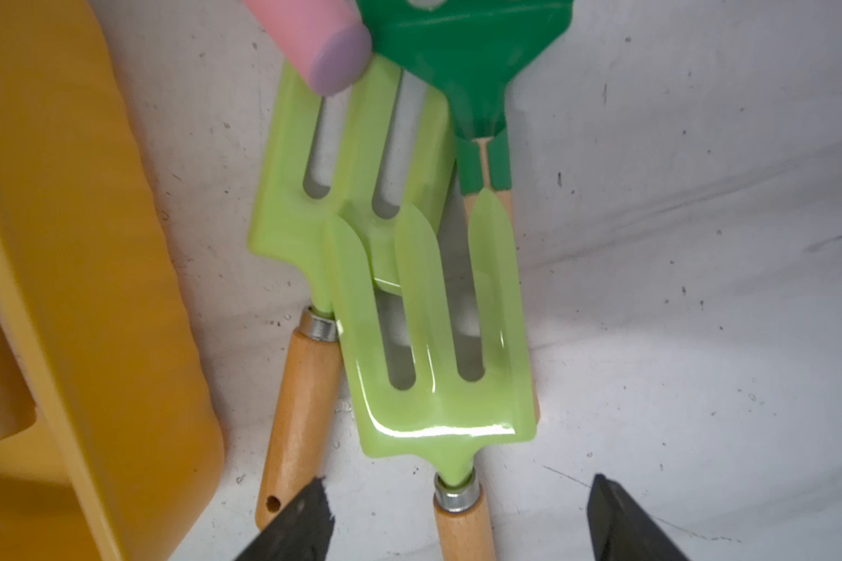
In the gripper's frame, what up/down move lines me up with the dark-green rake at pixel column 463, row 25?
up by 10.7 centimeters
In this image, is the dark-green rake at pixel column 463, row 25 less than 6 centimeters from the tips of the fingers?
no
